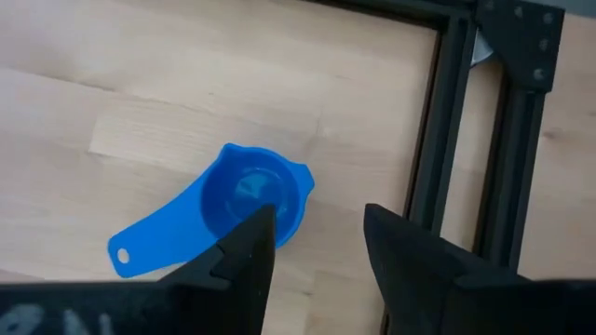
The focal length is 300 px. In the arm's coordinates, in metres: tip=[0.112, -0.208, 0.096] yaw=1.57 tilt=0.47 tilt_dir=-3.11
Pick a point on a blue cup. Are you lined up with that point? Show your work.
Blue cup: pixel (251, 178)
Going straight down, the gripper lands at: (313, 208)
Offset right in the image ~ -0.041 m
Offset up in the image ~ 0.020 m
Image right, in the arm's axes = (cos(yaw), sin(yaw)) = (cos(1.57), sin(1.57)) = (0.001, 1.000)
Image up, in the arm's axes = (-sin(yaw), cos(yaw)) = (-1.000, 0.001)
Move = offset right * image right + offset up * image up = -0.041 * (0.001, 1.000) + 0.020 * (-1.000, 0.001) = (-0.020, -0.041) m
Target = tip + move = (0.112, -0.208) + (-0.020, -0.041) = (0.092, -0.249) m
Distance to move = sqrt((-0.020)**2 + (-0.041)**2) = 0.046 m
Lined up (within 0.02 m)? 0.046 >= 0.02, so no
